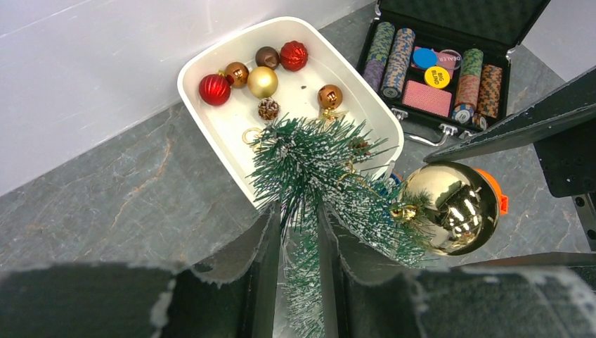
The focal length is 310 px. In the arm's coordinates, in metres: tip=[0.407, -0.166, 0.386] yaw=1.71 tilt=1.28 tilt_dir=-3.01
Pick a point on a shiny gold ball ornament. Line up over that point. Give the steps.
Shiny gold ball ornament: at (452, 207)
Spot straight below the gripper: (297, 270)
Error right in the image ≈ 0.084 m
Error up in the image ≈ 0.003 m
Image right, in the arm's axes = (cos(yaw), sin(yaw)) = (cos(1.71), sin(1.71)) = (-0.139, 0.990)
Image up, in the arm's axes = (-sin(yaw), cos(yaw)) = (-0.990, -0.139)
Move = error right × image right + error up × image up = 0.084 × (-0.139, 0.990) + 0.003 × (-0.990, -0.139) = (-0.015, 0.083) m
Goal = tip + move = (0.407, -0.166) + (-0.015, 0.083) = (0.392, -0.083) m
Distance to move = √((-0.015)² + 0.083²) = 0.084 m
Already lined up (within 0.02 m)? 0.084 ≥ 0.02, so no
